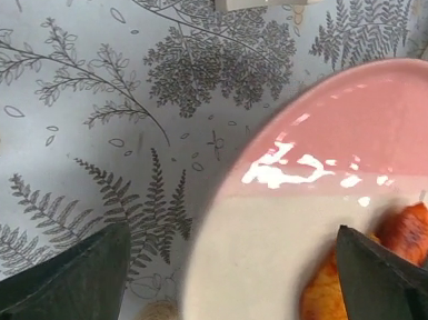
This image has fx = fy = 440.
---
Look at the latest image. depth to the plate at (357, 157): 208 mm
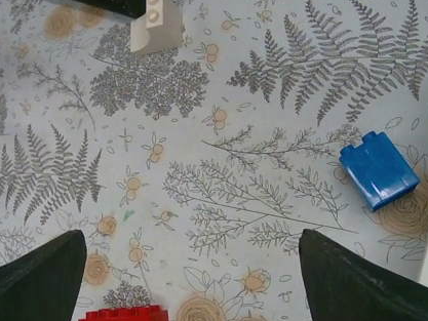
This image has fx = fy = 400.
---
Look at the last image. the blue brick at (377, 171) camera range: 252 mm
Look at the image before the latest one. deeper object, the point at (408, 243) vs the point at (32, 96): The point at (408, 243)
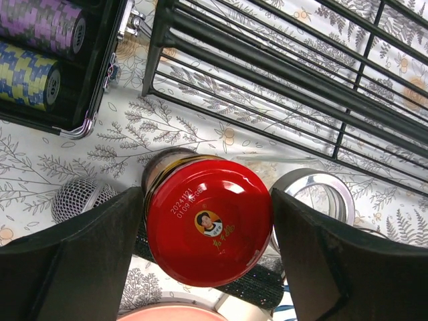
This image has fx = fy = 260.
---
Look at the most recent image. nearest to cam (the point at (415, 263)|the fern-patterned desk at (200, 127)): The point at (415, 263)
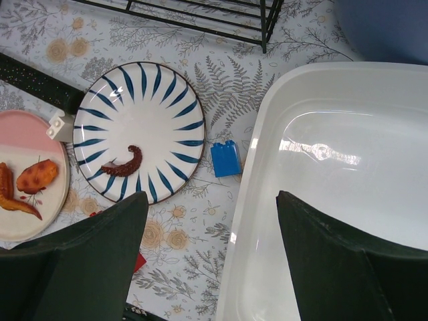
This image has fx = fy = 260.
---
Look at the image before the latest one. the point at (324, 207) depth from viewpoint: 187 mm
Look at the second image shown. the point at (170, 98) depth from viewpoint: 352 mm
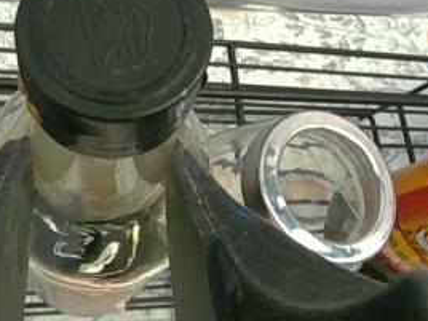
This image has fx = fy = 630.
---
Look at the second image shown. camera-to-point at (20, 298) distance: 91 mm
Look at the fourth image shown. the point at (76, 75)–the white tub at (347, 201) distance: 434 mm
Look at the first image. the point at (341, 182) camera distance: 208 mm
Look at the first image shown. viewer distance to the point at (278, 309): 217 mm
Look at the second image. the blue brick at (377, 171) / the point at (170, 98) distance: 180 mm
